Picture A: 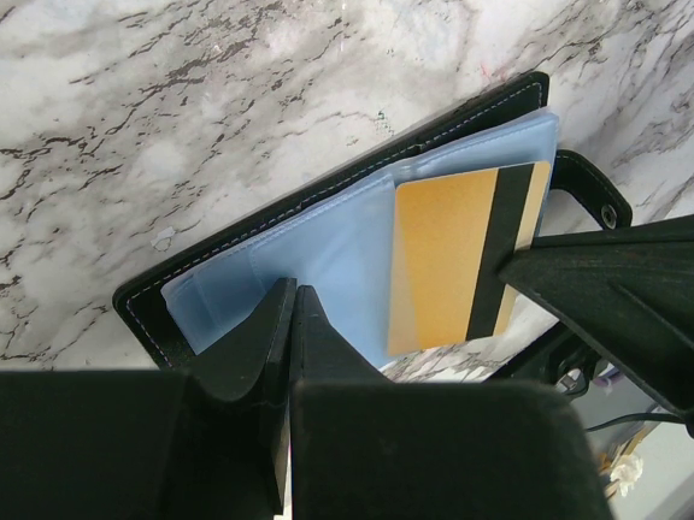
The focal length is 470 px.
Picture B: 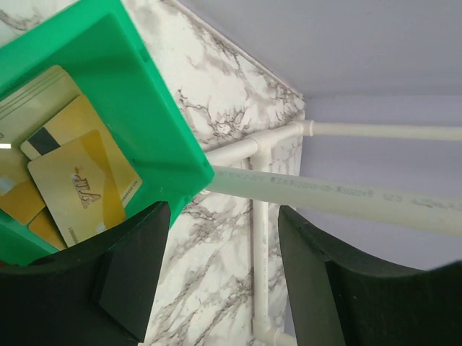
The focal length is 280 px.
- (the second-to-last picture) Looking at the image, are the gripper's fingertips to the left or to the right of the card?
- left
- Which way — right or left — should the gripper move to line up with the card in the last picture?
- left
